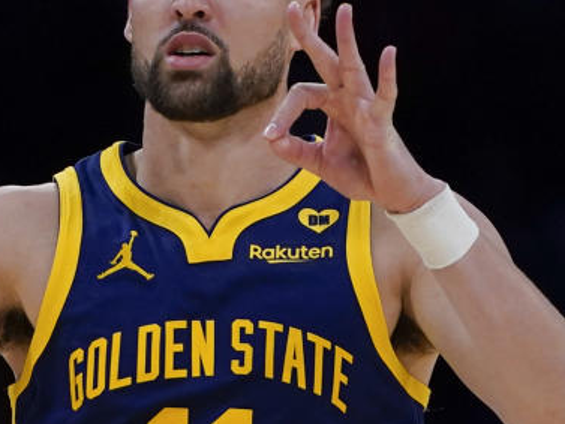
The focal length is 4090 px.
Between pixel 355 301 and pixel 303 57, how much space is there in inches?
199

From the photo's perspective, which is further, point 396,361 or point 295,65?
point 295,65

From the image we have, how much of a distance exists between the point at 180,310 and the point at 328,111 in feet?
2.92

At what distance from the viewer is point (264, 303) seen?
25.5 feet

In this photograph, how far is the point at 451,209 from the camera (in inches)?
281

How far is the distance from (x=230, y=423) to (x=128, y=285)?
48cm

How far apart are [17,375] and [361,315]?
2.67 feet

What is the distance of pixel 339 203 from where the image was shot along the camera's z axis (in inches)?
323

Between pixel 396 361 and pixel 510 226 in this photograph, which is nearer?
pixel 396 361

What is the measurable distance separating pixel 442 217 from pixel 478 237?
12cm

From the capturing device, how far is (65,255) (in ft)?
26.5

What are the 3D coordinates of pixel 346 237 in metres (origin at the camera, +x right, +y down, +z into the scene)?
(0.13, 0.05, 8.00)

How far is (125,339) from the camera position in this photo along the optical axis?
7.74 metres

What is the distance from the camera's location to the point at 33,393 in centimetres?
790

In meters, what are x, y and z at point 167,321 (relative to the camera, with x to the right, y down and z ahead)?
(-0.22, 0.21, 7.74)

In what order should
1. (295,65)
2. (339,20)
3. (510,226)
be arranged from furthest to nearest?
(510,226)
(295,65)
(339,20)

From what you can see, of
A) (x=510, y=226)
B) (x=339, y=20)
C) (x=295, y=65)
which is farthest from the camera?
(x=510, y=226)

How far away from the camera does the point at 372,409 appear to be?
7675mm

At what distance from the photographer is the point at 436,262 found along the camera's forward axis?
715 centimetres

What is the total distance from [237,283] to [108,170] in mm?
733

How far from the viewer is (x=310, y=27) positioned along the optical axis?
713 cm

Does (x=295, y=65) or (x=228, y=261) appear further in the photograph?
(x=295, y=65)

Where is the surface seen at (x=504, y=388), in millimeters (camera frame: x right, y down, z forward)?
(390, 311, 7203)
